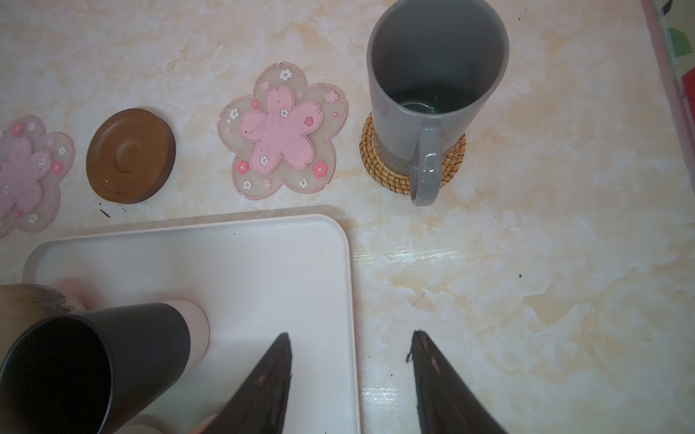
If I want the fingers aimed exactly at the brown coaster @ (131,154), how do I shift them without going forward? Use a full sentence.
The gripper is lined up with the brown coaster @ (131,154) once it moves 0.260 metres to the left and 0.010 metres up.

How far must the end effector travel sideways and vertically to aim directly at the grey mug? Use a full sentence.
Aligning the claw with the grey mug in the gripper's own frame takes 0.068 metres to the right and 0.105 metres up.

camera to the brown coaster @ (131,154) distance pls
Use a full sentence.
The brown coaster @ (131,154) sits 0.292 metres from the camera.

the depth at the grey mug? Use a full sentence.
The grey mug sits 0.181 metres from the camera.

